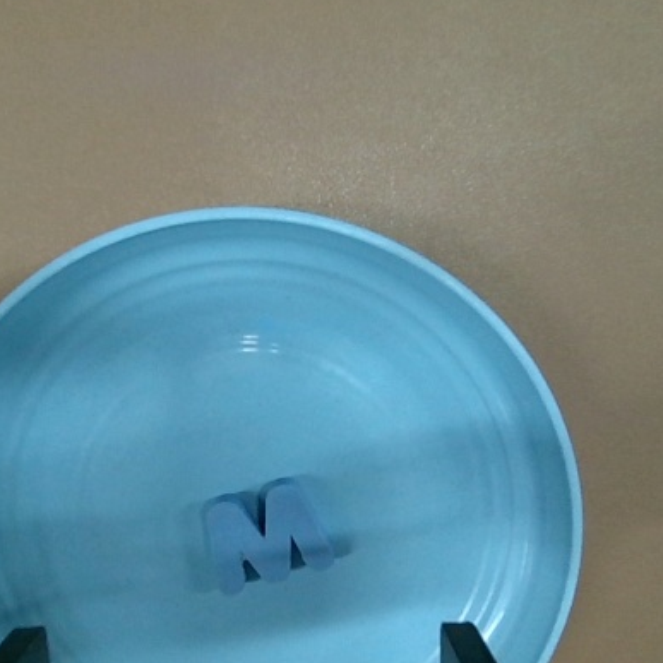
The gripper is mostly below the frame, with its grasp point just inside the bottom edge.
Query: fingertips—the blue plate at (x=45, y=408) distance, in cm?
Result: About 9 centimeters.
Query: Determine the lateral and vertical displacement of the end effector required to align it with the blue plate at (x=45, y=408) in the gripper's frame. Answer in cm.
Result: Left 6 centimeters and up 5 centimeters.
